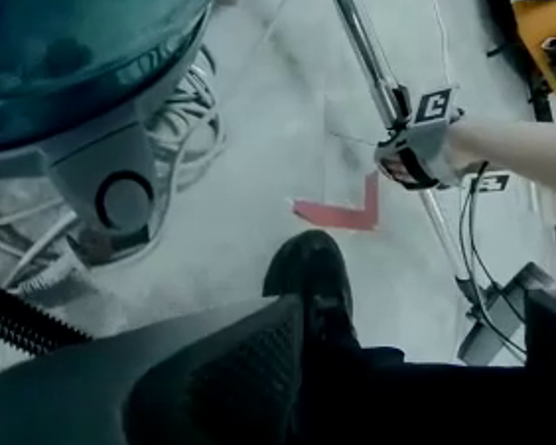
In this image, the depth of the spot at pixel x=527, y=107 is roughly 40.1 in.
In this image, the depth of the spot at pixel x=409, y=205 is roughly 20.0 in.
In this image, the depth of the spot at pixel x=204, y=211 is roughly 13.6 in.
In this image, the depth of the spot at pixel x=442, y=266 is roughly 21.6 in.
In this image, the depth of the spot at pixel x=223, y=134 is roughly 13.9 in.
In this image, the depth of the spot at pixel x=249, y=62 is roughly 14.5 in.
